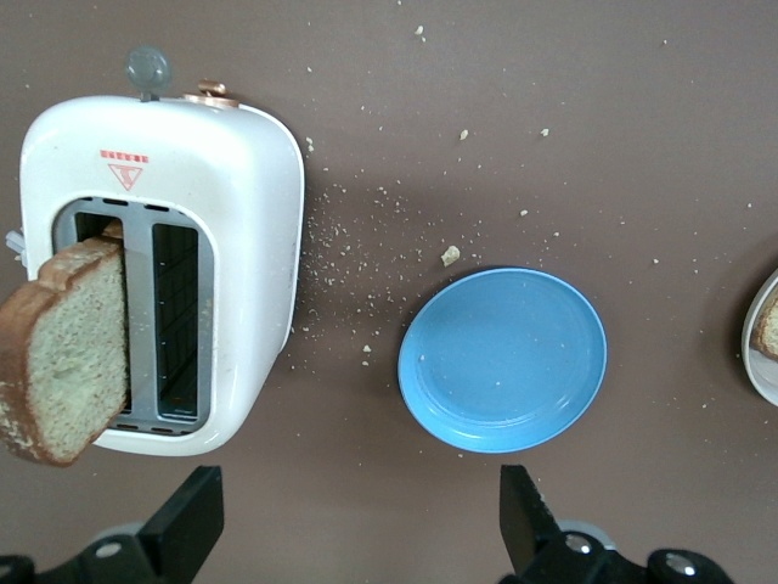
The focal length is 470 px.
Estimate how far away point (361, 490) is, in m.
0.53
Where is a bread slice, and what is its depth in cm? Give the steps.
Position in the image: (63, 323)
Opposite edges: (64, 250), (64, 465)
Span in the image = 465 − 250 = 215 px
Physical span ≈ 11.1 cm
Depth = focal length × physical span / span in the image = 470 × 11.1 / 215 = 24.3 cm
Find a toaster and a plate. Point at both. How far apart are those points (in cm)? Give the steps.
Toaster: at (198, 170), depth ≈ 24.4 cm
Plate: at (503, 355), depth ≈ 46.1 cm
Difference in the image plane ≈ 24.3 cm
Depth difference = 46.1 − 24.4 = 21.7 cm
Distance = √(difference in the image plane² + depth difference²) = √(24.3² + 21.7²) = 32.6 cm
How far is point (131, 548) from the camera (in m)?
0.10
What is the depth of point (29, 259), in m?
0.26
